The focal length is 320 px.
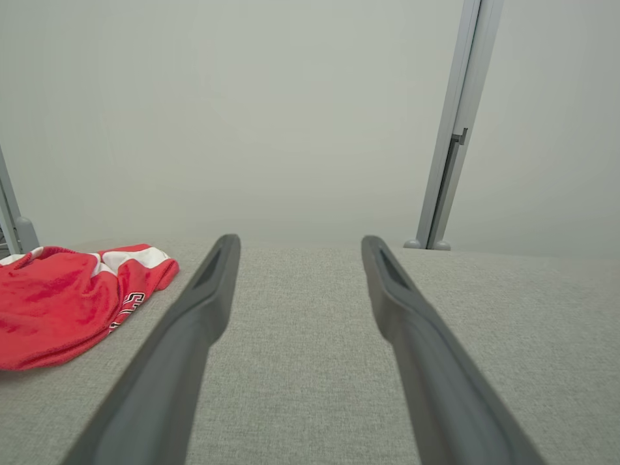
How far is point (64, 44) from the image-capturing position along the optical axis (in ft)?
1.978

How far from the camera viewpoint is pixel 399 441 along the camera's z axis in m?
0.207

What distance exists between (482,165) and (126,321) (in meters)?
0.706

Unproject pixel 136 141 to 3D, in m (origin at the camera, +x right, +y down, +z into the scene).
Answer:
(-0.378, -0.199, 0.685)

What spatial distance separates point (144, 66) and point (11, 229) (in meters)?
0.578

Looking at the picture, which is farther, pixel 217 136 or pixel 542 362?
pixel 217 136

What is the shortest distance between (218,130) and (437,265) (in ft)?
1.681

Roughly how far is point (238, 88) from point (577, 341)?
65.2 centimetres

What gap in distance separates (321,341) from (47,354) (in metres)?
0.221

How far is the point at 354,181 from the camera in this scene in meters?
0.707

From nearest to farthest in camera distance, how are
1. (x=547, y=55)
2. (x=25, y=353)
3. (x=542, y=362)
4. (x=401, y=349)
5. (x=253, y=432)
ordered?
(x=401, y=349)
(x=253, y=432)
(x=25, y=353)
(x=542, y=362)
(x=547, y=55)

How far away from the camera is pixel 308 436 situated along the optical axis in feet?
0.686

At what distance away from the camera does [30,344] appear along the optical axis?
0.248m

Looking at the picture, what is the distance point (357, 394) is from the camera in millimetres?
235

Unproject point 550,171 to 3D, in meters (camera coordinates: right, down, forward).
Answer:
(0.523, -0.133, 0.677)

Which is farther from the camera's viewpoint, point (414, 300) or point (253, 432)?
point (253, 432)

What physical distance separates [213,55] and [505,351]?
0.664 meters

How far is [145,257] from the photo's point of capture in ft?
1.206

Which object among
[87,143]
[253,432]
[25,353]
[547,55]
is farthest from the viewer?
[87,143]

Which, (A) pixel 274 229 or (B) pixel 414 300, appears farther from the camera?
(A) pixel 274 229

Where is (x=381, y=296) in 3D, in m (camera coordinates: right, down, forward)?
(0.018, 0.017, 0.083)

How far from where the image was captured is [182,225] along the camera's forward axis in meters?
0.771

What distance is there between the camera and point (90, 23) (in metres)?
0.586
